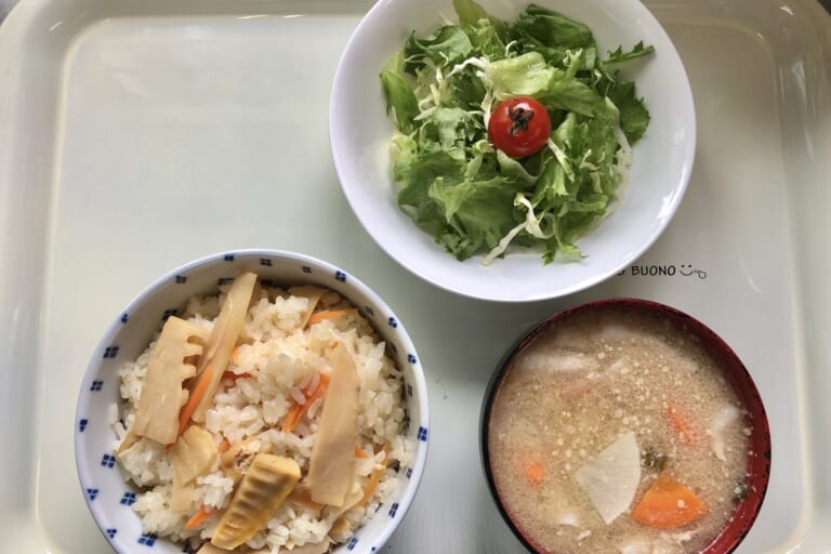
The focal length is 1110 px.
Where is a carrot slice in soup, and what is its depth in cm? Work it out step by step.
Pixel: (669, 504)
Edges: (635, 508), (706, 503)
Span in the image = √((706 − 635)² + (508 − 503)²) = 71 px
Actual span ≈ 2.6 cm
Distance = focal length × actual span / span in the image = 1110 × 2.6 / 71 = 40.6 cm
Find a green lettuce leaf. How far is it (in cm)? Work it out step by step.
Pixel: (399, 94)
Edges: (392, 56), (407, 132)
Span in the image = √((407 − 392)² + (132 − 56)²) = 77 px
Actual span ≈ 3.1 cm
Distance = focal length × actual span / span in the image = 1110 × 3.1 / 77 = 44.7 cm
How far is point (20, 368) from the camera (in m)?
0.441
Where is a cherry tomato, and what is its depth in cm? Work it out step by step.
Pixel: (519, 126)
Edges: (490, 141), (548, 111)
Span in the image = √((548 − 490)² + (141 − 111)²) = 65 px
Actual span ≈ 2.5 cm
Distance = focal length × actual span / span in the image = 1110 × 2.5 / 65 = 42.7 cm
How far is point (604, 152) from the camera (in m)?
0.442
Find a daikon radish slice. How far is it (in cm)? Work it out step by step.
Pixel: (612, 477)
Edges: (601, 516), (630, 431)
Span in the image = √((630 − 601)² + (516 − 431)²) = 90 px
Actual span ≈ 3.3 cm
Distance = focal length × actual span / span in the image = 1110 × 3.3 / 90 = 40.7 cm
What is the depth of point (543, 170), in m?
0.447
